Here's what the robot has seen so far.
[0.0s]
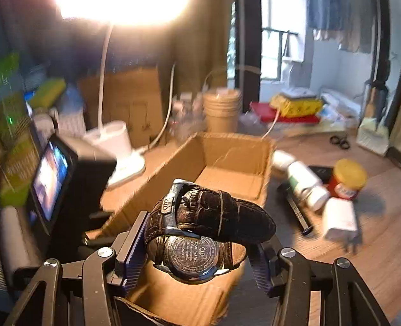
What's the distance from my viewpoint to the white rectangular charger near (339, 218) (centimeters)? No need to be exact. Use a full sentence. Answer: The range from the camera to the white rectangular charger near (339, 218) is 20 cm.
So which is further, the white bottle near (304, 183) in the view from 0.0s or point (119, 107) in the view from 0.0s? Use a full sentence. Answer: Comparing how far the white bottle near (304, 183) in the view from 0.0s and point (119, 107) in the view from 0.0s are from the camera, the farther is point (119, 107) in the view from 0.0s.
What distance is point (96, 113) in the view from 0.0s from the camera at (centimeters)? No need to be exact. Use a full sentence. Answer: The distance between the lens and point (96, 113) in the view from 0.0s is 35 cm.
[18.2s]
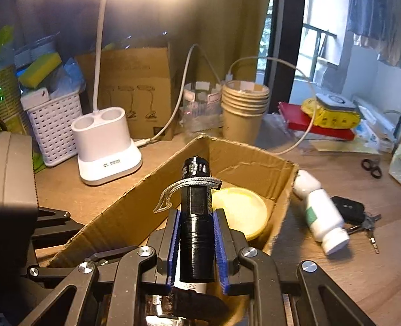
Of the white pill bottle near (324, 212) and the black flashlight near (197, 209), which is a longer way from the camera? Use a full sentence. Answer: Checking the white pill bottle near (324, 212) against the black flashlight near (197, 209), the farther from the camera turns out to be the white pill bottle.
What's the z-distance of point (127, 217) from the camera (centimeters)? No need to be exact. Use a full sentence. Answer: The photo places point (127, 217) at a depth of 17 cm.
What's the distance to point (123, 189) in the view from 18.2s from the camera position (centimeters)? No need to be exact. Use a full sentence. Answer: The photo places point (123, 189) in the view from 18.2s at a depth of 26 cm.
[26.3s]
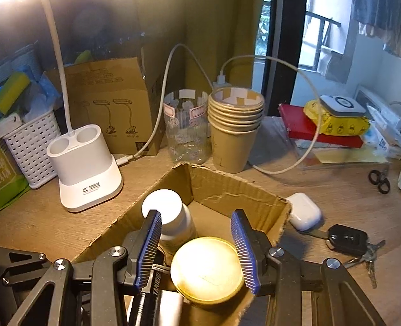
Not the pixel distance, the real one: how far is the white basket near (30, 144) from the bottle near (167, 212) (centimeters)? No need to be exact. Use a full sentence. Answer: Taking depth into account, the white basket near (30, 144) and the bottle near (167, 212) are 25 cm apart.
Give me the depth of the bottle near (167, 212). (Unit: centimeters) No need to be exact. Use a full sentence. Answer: The bottle near (167, 212) is at a depth of 15 cm.
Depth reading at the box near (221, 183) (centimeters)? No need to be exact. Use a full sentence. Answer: In this image, the depth of the box near (221, 183) is roughly 21 cm.
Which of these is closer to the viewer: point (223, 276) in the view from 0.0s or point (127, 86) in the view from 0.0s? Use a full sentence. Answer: Between point (223, 276) in the view from 0.0s and point (127, 86) in the view from 0.0s, the lens is nearest to point (223, 276) in the view from 0.0s.
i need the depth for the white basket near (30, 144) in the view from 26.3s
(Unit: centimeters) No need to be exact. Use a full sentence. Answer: Along the camera's viewing axis, the white basket near (30, 144) in the view from 26.3s is 22 cm out.
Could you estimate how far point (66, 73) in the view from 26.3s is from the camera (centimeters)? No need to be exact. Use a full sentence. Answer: The camera sees point (66, 73) in the view from 26.3s at a depth of 20 cm.
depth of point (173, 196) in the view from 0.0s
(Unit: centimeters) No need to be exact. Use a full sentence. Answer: The distance between the lens and point (173, 196) in the view from 0.0s is 9 cm.
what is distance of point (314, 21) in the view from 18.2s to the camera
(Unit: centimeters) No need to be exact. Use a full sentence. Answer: Point (314, 21) in the view from 18.2s lies at roughly 152 cm from the camera.
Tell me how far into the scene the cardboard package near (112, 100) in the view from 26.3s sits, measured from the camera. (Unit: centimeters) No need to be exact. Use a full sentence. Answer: The range from the camera to the cardboard package near (112, 100) in the view from 26.3s is 25 cm.
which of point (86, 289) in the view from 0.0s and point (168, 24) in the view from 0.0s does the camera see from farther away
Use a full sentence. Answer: Of point (86, 289) in the view from 0.0s and point (168, 24) in the view from 0.0s, the more remote from the camera is point (168, 24) in the view from 0.0s.
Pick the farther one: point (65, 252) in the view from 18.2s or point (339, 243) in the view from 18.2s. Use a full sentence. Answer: Of point (65, 252) in the view from 18.2s and point (339, 243) in the view from 18.2s, the more remote from the camera is point (339, 243) in the view from 18.2s.
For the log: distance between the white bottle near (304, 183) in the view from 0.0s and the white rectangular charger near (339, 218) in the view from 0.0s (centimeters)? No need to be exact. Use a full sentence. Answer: The real-world distance between the white bottle near (304, 183) in the view from 0.0s and the white rectangular charger near (339, 218) in the view from 0.0s is approximately 7 cm.
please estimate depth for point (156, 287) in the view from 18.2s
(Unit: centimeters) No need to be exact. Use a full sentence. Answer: The z-distance from the camera to point (156, 287) in the view from 18.2s is 6 cm.
